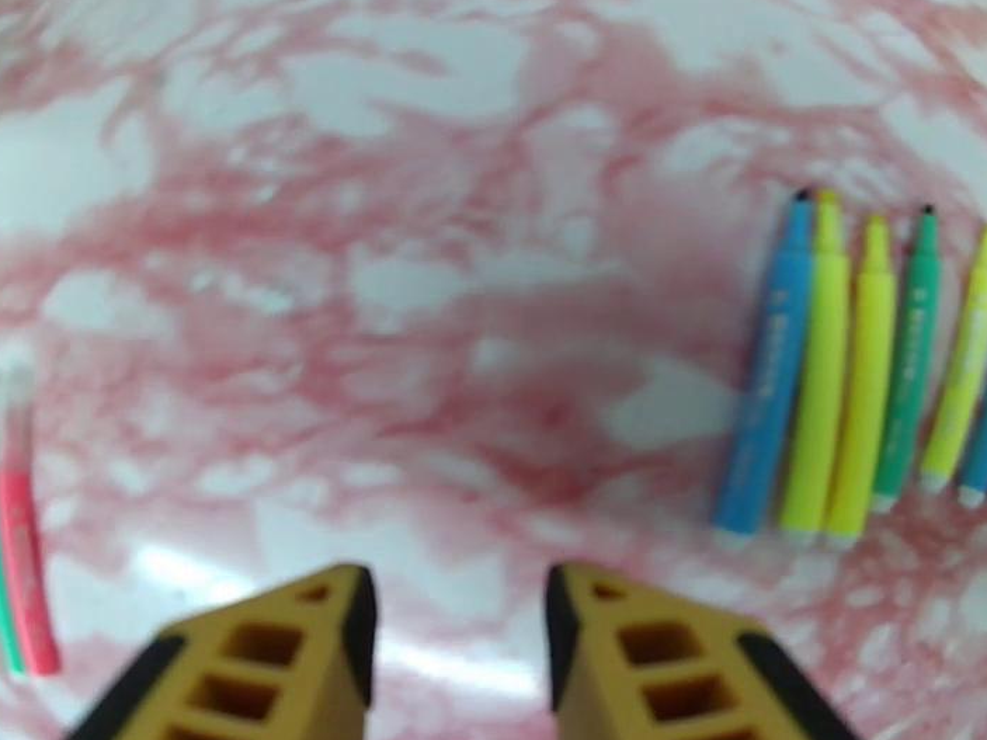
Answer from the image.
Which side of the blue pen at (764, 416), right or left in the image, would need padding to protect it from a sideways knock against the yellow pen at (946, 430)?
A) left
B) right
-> B
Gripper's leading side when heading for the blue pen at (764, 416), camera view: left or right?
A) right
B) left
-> A
